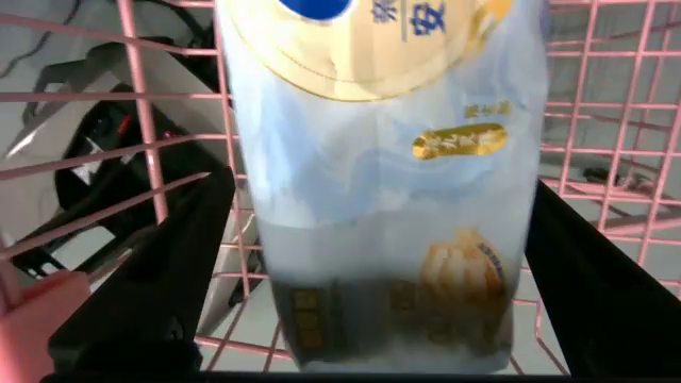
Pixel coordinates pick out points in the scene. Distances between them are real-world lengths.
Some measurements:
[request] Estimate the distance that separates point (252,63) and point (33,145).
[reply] Around 92.4 centimeters, point to point.
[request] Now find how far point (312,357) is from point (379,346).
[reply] I'd say 1.8 centimeters.
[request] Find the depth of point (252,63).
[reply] Roughly 7.3 centimeters.
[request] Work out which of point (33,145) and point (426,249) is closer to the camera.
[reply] Should be point (426,249).
